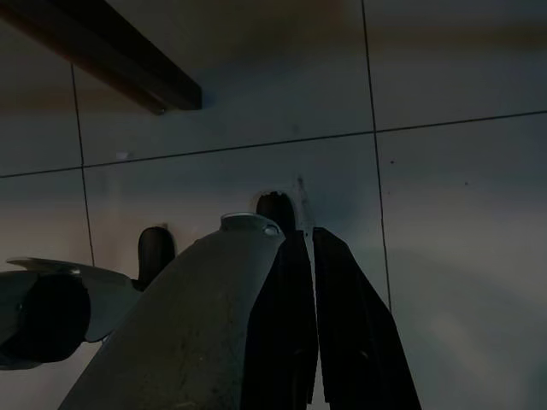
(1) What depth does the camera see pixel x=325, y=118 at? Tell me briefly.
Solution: Approximately 627 mm.
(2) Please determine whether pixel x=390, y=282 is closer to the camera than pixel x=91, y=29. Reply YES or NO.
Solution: NO
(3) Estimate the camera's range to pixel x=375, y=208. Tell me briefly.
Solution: Depth: 617 mm.
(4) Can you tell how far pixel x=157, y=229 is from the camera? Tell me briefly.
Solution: Approximately 663 mm.
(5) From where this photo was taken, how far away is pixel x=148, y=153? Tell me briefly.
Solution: 672 mm or so.
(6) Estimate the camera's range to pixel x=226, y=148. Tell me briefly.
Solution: The depth is 652 mm.
